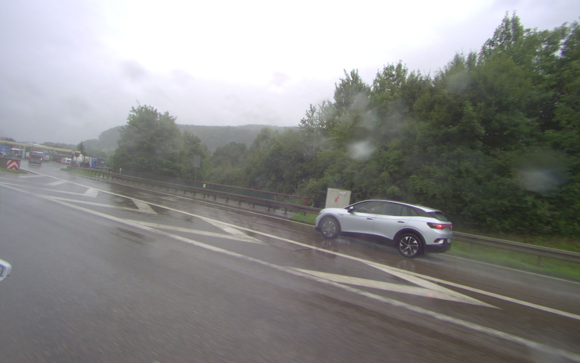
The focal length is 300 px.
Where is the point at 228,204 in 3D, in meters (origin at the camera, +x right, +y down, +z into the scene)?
(-4.22, 0.92, 19.97)

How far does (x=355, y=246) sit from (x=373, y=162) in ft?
32.4

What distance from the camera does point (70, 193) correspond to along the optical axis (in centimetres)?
4586

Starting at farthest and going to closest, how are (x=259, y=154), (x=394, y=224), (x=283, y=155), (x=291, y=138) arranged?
(x=259, y=154) → (x=283, y=155) → (x=291, y=138) → (x=394, y=224)

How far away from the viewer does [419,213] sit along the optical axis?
29.0 feet

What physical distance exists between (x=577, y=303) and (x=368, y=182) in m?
12.8

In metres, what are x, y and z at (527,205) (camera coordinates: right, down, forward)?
(11.06, 0.71, 13.93)

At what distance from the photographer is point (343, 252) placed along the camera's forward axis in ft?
27.6

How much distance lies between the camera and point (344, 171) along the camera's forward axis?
68.2 feet

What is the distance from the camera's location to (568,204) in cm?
1364

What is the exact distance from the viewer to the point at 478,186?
14991 mm

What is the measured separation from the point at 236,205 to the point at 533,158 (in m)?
16.5

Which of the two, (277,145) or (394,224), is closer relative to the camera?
(394,224)

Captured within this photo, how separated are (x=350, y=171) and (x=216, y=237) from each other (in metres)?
13.7

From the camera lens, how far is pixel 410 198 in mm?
16464

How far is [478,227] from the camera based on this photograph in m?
15.5

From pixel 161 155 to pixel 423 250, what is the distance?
3635 cm

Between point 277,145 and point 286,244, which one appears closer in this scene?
point 286,244

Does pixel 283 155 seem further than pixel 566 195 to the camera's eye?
Yes

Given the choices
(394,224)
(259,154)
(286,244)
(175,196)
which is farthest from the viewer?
(259,154)

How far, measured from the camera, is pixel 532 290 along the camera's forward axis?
681cm

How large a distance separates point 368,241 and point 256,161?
190 ft

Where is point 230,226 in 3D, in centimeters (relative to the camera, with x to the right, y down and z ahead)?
(-216, 124, 1060)
